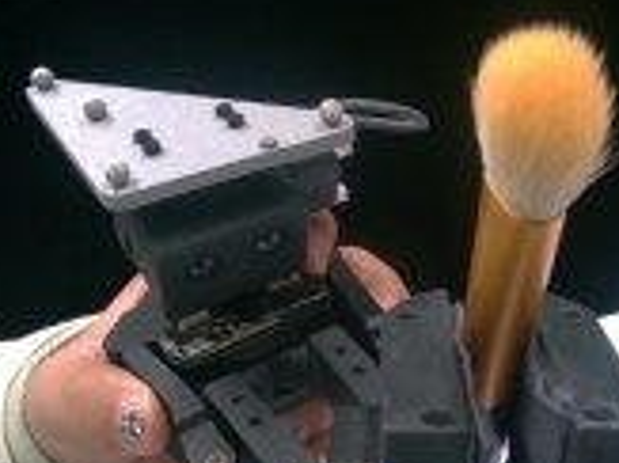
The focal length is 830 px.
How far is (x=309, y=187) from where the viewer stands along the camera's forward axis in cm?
23.1

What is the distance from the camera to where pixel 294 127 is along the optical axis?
0.215 metres

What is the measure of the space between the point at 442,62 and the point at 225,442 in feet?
3.179

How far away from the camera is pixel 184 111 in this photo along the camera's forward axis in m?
0.223

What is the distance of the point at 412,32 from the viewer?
109.9 centimetres

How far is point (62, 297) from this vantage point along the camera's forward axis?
3.945 ft

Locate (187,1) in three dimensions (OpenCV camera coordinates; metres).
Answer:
(-0.148, -0.287, 1.098)

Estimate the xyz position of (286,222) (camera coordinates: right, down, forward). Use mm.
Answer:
(-5, -2, 222)

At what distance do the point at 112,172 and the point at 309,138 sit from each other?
0.048 metres

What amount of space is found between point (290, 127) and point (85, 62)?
37.95 inches

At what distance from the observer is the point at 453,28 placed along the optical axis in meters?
1.097

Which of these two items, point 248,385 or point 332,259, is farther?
point 332,259

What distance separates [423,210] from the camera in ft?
3.778

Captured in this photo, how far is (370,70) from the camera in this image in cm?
111.1

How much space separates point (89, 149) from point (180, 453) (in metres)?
0.078
